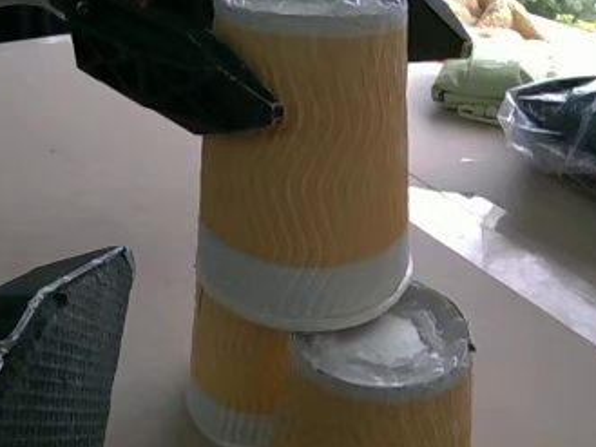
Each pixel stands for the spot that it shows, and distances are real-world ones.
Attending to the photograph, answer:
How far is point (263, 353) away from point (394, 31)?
4.69 inches

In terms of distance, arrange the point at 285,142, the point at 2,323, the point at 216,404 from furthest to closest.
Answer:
the point at 216,404
the point at 285,142
the point at 2,323

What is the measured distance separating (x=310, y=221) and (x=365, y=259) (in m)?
0.021

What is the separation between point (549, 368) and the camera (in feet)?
1.030

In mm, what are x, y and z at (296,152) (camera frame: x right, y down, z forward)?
(0, -18, 185)

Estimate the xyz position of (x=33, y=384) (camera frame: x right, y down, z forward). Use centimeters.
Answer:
(-2.6, 1.6, 7.2)

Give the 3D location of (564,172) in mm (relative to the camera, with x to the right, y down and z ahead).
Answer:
(165, -31, 437)

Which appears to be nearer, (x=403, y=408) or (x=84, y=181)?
(x=403, y=408)

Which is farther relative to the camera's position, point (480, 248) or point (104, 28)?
point (480, 248)

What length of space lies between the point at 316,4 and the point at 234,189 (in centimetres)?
5.4

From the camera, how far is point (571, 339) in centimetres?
33.3

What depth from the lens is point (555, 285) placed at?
0.373m

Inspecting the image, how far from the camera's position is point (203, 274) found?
22.2cm

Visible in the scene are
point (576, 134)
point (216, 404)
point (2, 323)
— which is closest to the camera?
point (2, 323)

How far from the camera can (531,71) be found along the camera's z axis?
524 millimetres

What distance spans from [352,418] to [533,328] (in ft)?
0.582

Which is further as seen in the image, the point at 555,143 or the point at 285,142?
the point at 555,143

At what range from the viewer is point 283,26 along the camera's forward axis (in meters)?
0.172

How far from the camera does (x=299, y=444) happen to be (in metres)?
0.208

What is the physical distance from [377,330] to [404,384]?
2.3 cm

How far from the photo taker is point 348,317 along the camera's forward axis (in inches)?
8.08

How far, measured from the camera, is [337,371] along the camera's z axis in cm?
19.4

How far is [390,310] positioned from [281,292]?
0.114 feet
